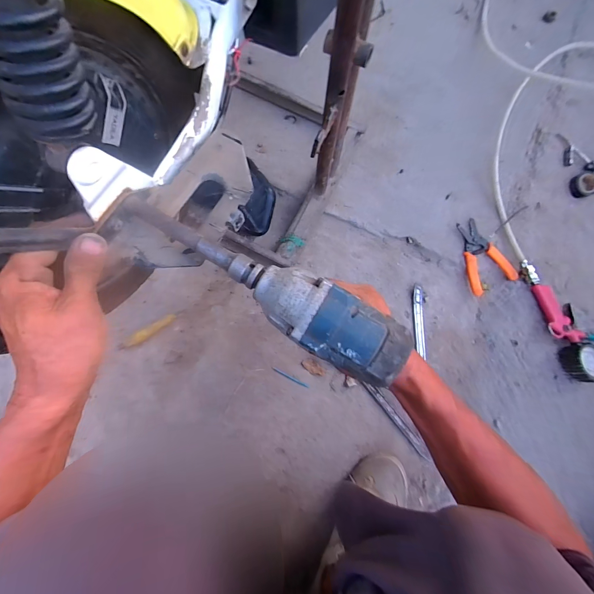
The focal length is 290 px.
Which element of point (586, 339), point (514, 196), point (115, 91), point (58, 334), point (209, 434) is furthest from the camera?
point (514, 196)

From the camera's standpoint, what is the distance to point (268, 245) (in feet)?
1.962

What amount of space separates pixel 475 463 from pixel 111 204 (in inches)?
16.17

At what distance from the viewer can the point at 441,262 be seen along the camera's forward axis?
0.623 meters

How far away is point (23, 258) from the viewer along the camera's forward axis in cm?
20.9

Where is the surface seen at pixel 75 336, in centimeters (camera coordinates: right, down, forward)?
(-16.3, 2.9, 21.1)

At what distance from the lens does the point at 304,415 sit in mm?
549

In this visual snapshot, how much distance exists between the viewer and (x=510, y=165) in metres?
0.645

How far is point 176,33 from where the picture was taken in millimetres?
265

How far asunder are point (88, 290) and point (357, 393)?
48.1 cm

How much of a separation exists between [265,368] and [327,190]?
39.4 centimetres

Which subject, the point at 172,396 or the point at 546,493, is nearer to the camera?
the point at 546,493

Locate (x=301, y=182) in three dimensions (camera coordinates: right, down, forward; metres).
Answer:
(0.008, -0.246, 0.613)

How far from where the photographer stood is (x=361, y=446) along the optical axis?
555mm

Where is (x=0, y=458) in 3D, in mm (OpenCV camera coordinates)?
(-208, 113, 203)

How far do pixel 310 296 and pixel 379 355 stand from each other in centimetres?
6.5

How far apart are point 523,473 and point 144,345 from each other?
1.913 feet

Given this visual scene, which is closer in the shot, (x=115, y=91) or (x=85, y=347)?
(x=85, y=347)

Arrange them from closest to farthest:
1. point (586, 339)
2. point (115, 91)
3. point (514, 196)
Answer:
point (115, 91) < point (586, 339) < point (514, 196)

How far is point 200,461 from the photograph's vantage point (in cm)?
51.3

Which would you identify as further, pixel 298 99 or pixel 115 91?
pixel 298 99

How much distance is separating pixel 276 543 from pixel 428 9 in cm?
119.8

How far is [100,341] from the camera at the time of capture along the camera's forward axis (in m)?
0.227
